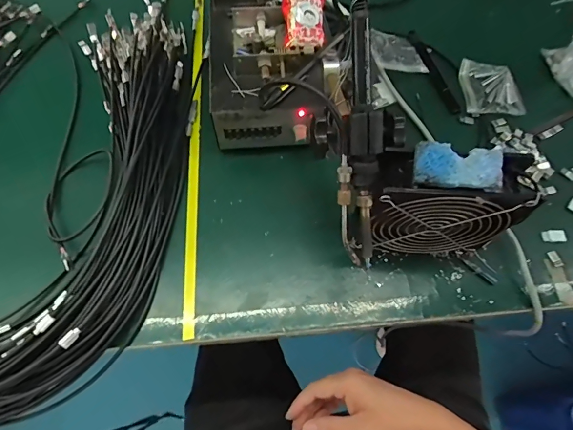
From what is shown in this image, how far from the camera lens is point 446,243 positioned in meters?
0.362

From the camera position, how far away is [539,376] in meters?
1.001

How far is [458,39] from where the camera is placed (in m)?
0.683

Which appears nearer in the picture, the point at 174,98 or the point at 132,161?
the point at 132,161

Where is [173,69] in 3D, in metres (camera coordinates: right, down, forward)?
(-0.134, -0.173, 0.463)

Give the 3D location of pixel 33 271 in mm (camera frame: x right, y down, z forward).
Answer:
(-310, 70, 477)

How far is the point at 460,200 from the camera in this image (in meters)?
0.293

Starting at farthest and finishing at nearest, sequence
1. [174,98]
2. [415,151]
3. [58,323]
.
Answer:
[174,98] → [58,323] → [415,151]

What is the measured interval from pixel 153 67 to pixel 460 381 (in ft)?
1.936

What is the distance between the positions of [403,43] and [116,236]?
1.344ft

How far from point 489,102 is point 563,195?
0.132 meters

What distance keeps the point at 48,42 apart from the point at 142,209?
284 mm

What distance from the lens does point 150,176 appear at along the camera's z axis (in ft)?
1.305

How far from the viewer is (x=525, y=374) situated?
1.010m

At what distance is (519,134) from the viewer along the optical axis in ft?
1.436

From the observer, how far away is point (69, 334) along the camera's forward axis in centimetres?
32.0

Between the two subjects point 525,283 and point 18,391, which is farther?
point 525,283

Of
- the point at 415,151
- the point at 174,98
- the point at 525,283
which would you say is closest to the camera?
the point at 415,151

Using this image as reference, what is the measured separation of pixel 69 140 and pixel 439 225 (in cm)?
39.5

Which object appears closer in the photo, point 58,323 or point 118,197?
point 58,323

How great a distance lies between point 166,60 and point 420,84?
1.002 feet

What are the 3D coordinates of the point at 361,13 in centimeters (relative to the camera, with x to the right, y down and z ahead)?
(5.2, -14.0, 27.1)

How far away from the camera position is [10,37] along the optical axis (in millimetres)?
473
